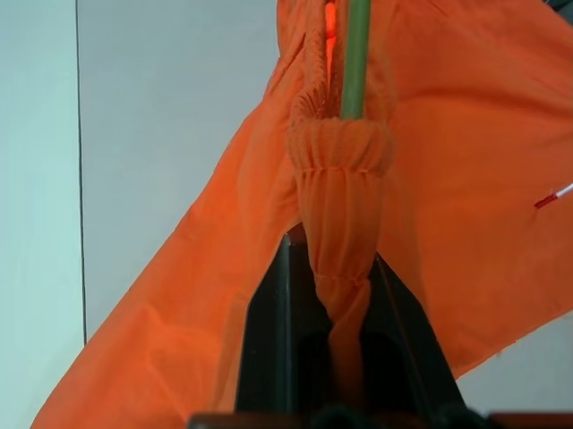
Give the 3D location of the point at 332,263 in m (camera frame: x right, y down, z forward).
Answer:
(0.009, 0.009, 0.064)

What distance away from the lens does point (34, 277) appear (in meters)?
0.290

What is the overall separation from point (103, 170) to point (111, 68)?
4.35 inches

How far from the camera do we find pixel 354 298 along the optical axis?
0.209 ft

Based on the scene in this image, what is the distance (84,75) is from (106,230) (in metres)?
0.172

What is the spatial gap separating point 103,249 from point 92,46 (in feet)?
0.721

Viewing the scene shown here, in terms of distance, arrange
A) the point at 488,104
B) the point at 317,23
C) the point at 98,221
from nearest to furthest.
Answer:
the point at 317,23, the point at 488,104, the point at 98,221

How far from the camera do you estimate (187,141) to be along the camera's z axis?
0.289 meters

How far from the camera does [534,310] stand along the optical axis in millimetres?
165

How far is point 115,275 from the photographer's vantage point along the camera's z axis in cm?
27.1

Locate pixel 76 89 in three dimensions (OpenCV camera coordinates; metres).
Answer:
(-0.204, -0.124, 0.343)

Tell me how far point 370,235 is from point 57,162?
0.345 metres

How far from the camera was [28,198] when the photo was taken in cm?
31.8

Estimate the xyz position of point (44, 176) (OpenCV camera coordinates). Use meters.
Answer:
(-0.220, -0.036, 0.320)

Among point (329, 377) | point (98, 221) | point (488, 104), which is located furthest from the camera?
point (98, 221)

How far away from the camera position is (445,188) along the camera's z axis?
190 mm

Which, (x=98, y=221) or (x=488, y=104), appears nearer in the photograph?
(x=488, y=104)

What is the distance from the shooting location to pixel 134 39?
0.343 metres

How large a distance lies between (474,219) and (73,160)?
12.71 inches

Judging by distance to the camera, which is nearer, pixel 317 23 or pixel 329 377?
pixel 329 377

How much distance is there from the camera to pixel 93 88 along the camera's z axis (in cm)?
33.8

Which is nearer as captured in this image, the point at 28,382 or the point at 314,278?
the point at 314,278

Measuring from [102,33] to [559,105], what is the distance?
0.398 m
